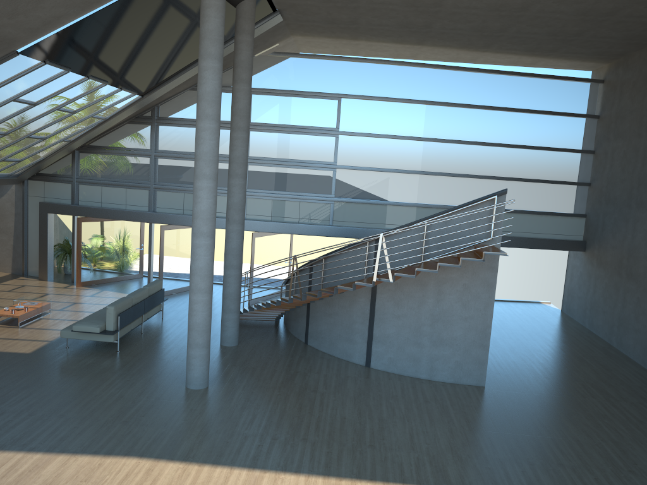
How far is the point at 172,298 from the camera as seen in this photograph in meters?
15.3

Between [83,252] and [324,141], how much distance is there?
7.46 m

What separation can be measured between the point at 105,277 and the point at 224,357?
23.9 feet

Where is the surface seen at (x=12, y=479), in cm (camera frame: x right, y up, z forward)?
(-355, -271, 639)

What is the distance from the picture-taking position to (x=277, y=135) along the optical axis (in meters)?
15.0

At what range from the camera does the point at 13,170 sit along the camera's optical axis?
15.1m

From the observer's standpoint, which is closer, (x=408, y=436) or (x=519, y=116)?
(x=408, y=436)

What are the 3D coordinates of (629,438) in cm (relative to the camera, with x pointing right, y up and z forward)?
(468, -300, 857)

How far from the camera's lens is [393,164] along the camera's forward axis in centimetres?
1512

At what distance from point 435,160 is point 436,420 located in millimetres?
8285

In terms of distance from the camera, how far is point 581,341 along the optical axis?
45.4ft

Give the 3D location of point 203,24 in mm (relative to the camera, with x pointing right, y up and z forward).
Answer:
(-1829, 3335, 8560)

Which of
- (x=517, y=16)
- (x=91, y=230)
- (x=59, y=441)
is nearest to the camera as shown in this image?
(x=59, y=441)

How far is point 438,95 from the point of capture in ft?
49.3

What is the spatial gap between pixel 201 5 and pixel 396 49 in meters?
7.83

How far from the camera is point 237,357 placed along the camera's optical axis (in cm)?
1098

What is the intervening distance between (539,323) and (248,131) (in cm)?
956

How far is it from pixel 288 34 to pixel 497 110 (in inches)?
235

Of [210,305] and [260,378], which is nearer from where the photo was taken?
[210,305]

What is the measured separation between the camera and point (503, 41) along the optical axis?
13529 millimetres

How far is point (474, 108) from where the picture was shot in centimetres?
1515

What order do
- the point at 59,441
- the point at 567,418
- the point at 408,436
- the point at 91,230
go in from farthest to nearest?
1. the point at 91,230
2. the point at 567,418
3. the point at 408,436
4. the point at 59,441
